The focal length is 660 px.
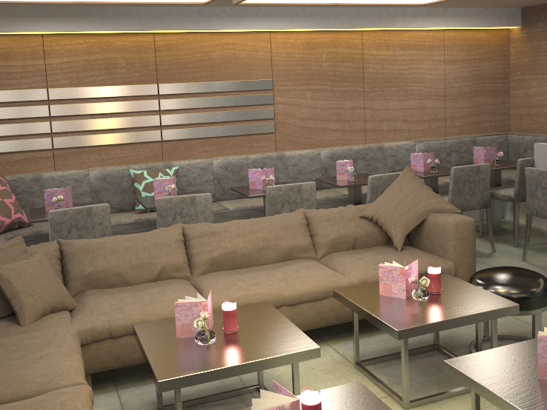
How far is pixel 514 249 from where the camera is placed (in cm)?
549

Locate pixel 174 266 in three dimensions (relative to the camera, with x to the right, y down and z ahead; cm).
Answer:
(-56, 35, 382)

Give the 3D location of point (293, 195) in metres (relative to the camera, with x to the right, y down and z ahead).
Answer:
(0.15, -0.07, 4.76)

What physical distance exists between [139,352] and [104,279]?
54 centimetres

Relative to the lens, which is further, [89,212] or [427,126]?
[427,126]

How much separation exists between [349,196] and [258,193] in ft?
3.03

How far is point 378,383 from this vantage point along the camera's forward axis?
322 centimetres

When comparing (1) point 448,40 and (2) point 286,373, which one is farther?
(1) point 448,40

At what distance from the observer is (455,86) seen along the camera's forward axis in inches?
268

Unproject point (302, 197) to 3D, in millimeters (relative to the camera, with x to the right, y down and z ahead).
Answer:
(210, -58, 4788)

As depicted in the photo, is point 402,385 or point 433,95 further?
point 433,95

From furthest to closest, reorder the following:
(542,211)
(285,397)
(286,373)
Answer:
(542,211)
(286,373)
(285,397)

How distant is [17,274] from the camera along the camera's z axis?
3286 mm

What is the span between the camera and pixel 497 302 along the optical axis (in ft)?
10.1

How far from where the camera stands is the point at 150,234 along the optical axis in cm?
388

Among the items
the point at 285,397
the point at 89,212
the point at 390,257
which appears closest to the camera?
the point at 285,397

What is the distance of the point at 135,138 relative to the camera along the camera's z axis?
5769mm

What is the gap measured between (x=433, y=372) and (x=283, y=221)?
1.31 metres

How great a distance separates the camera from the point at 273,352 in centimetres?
268

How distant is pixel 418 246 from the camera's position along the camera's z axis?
425 centimetres

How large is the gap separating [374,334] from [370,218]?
0.75 m

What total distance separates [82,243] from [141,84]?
235 centimetres

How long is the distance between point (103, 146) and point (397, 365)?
3.38 m
